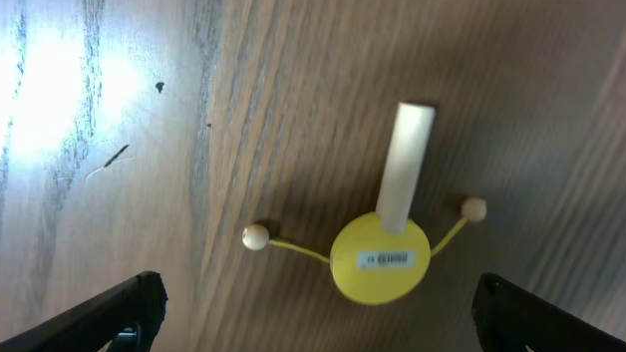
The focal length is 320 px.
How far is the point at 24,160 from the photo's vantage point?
0.420 ft

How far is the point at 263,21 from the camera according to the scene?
128 mm

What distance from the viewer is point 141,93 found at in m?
0.128

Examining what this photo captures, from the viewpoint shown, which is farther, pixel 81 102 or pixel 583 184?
pixel 583 184

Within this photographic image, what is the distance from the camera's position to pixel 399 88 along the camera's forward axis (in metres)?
0.145

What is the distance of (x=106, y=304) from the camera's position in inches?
2.95

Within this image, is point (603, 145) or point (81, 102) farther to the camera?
point (603, 145)

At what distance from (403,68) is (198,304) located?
14.8 centimetres

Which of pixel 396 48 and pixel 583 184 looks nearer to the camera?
pixel 396 48

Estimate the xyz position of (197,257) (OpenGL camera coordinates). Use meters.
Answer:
(-0.054, -0.038, -0.152)

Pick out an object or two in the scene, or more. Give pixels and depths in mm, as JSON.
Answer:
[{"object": "yellow peg toy", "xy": [381, 257], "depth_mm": 157}]

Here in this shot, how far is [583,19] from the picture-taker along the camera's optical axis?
15.1cm

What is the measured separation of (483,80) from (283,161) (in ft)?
0.332

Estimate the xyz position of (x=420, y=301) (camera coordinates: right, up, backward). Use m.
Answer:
(0.060, -0.071, -0.181)

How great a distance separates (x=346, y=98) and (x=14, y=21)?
126mm

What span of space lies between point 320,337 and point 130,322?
0.118 meters

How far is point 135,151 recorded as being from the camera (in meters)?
0.134

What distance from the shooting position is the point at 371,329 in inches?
7.11
